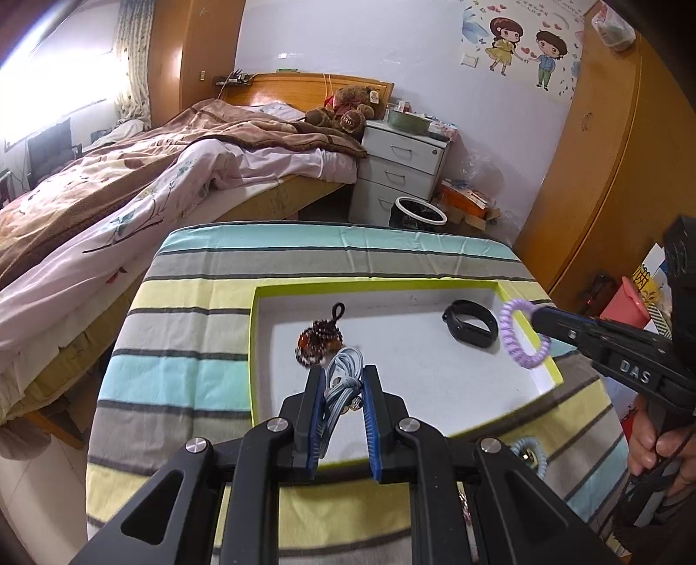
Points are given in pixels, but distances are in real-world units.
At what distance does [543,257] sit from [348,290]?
45.16 inches

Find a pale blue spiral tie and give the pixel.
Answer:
(528, 452)

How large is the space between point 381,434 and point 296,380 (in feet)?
0.46

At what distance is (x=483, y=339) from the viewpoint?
246mm

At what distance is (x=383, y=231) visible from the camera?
38.0 cm

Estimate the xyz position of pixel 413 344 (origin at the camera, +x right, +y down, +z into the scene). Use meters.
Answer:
(0.064, 0.038, 0.243)

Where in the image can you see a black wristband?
(470,322)

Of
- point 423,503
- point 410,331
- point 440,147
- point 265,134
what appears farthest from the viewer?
point 440,147

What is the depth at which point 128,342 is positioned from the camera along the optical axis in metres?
0.18

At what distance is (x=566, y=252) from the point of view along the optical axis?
0.74 m

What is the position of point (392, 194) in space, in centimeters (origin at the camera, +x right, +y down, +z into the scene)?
(23.4, -54.5, 123.7)

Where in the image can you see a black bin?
(417,215)

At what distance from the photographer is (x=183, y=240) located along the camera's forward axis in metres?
0.30

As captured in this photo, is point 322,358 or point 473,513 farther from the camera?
point 322,358

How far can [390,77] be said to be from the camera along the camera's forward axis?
3.903 feet

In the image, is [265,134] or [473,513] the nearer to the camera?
[473,513]

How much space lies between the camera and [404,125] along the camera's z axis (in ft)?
3.30

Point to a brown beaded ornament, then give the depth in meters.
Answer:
(317, 340), 0.211 meters

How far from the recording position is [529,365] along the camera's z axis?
0.14m

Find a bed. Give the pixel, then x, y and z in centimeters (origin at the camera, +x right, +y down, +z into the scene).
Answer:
[143,182], at (-60.8, -36.6, 57.3)

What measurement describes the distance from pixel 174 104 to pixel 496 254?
7.930 ft

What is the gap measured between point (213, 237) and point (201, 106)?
1962 mm

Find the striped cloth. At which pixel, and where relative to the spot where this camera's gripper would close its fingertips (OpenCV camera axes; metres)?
(195, 330), offset (-0.133, -0.011, 0.081)
